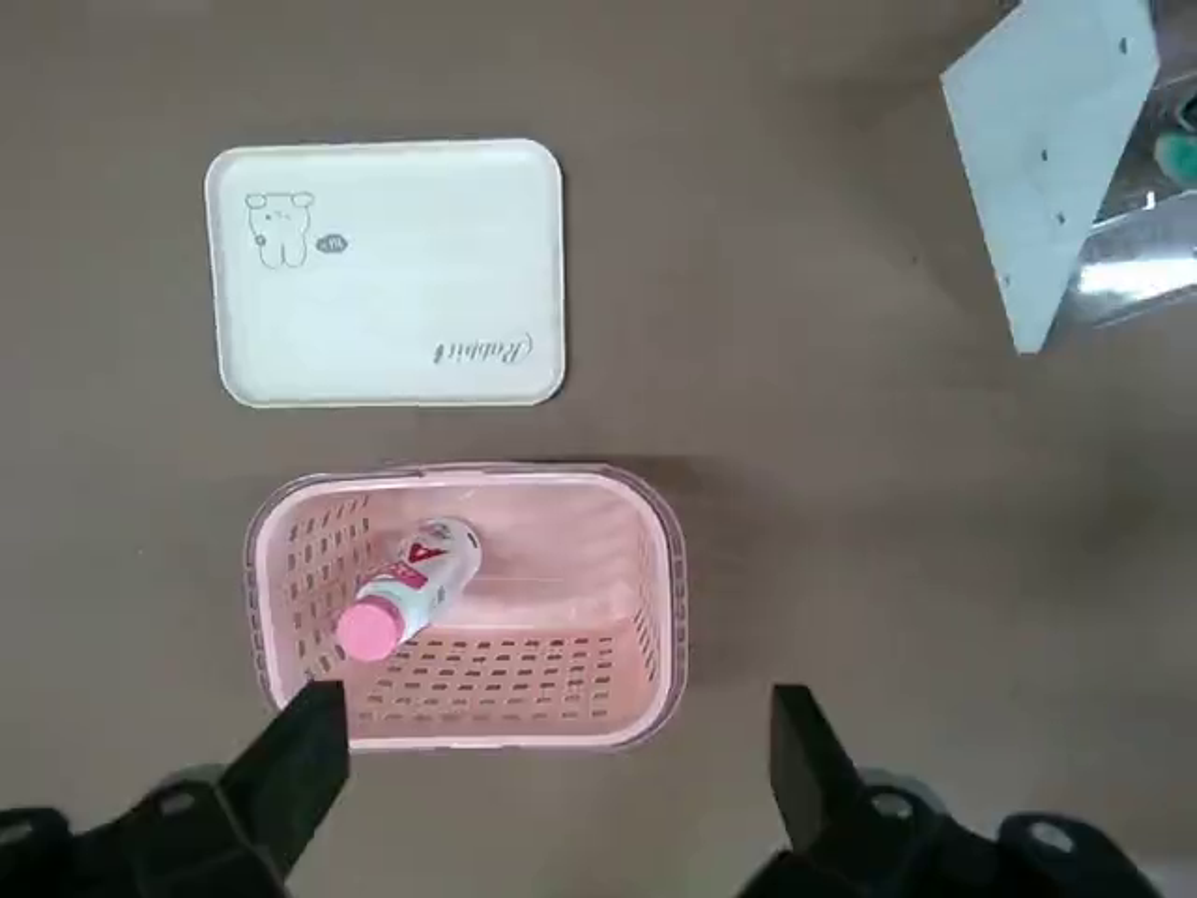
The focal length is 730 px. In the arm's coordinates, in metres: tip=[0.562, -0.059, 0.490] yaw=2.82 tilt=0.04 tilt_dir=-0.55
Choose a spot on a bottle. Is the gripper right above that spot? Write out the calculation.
Bottle: pixel (438, 560)
Where the gripper would land: (614, 478)
Offset right in the picture ≈ -0.138 m
Offset up in the picture ≈ -0.073 m
Picture right, in the arm's axes = (cos(yaw), sin(yaw)) = (cos(2.82), sin(2.82)) = (-0.949, 0.316)
Picture up, in the arm's axes = (-sin(yaw), cos(yaw)) = (-0.316, -0.949)
Move = offset right · picture right + offset up · picture up = -0.138 · (-0.949, 0.316) + (-0.073) · (-0.316, -0.949) = (0.154, 0.026) m
Goal = tip + move = (0.562, -0.059) + (0.154, 0.026) = (0.716, -0.033) m
Length of the move = √(0.154² + 0.026²) = 0.156 m
Lined up (within 0.02 m)? 0.156 ≥ 0.02, so no
